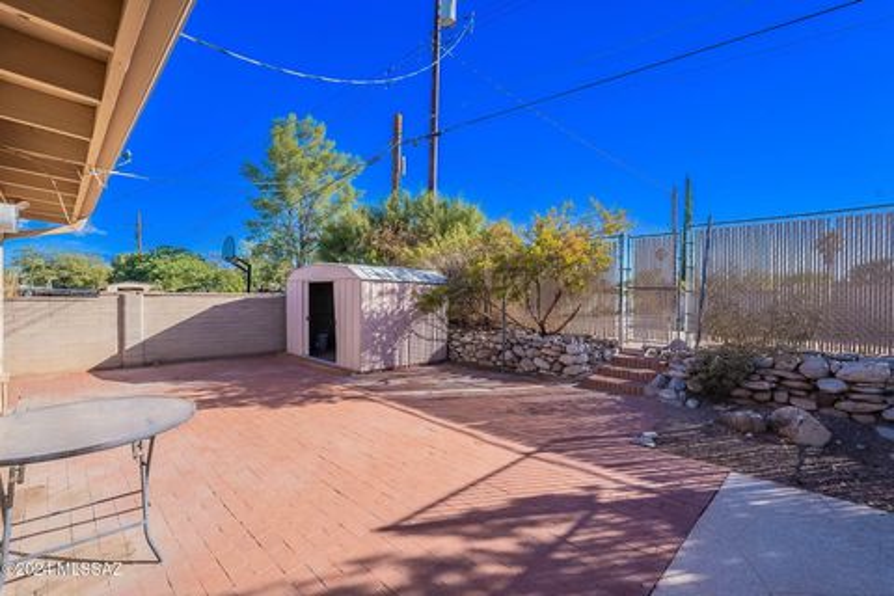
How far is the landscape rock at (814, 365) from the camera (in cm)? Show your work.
Opposite edges: (798, 367), (829, 367)
Real span ~ 39.8 cm
Span in the image = 829 - 798 = 31 px
Focal length ~ 460 px
Depth = focal length * real span / span in the image = 460 * 39.8 / 31 = 590.6 cm
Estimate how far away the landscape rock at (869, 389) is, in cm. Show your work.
Opposite edges: (848, 388), (885, 388)
Real span ~ 42.7 cm
Span in the image = 885 - 848 = 37 px
Depth = focal length * real span / span in the image = 460 * 42.7 / 37 = 530.9 cm
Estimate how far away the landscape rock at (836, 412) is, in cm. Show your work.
Opposite edges: (819, 410), (849, 415)
Real span ~ 36.5 cm
Span in the image = sqrt((849 - 819)**2 + (415 - 410)**2) = 30 px
Depth = focal length * real span / span in the image = 460 * 36.5 / 30 = 559.7 cm
